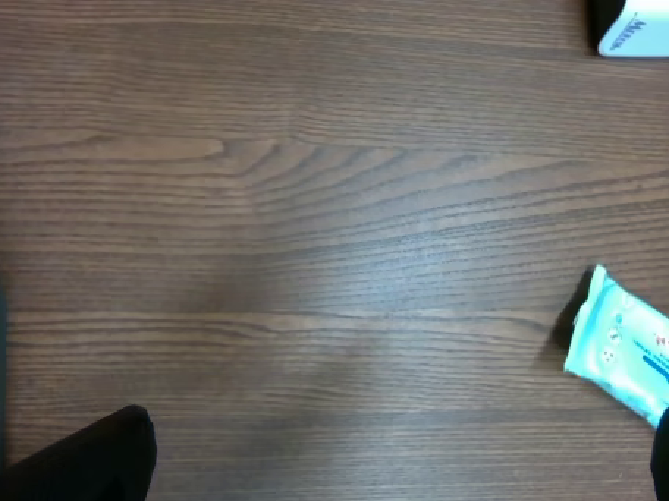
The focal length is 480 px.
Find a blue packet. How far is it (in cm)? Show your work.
Pixel: (630, 349)
Edges: (612, 394), (662, 315)
Size in the image = sqrt((662 - 612)^2 + (394 - 315)^2) = 93 px
Actual size ≈ 7.0 cm
Depth = focal length * actual size / size in the image = 480 * 7.0 / 93 = 36.1 cm
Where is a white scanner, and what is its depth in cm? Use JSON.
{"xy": [646, 28], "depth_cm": 35.4}
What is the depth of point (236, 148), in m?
0.337
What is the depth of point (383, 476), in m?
0.333
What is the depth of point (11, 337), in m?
0.305
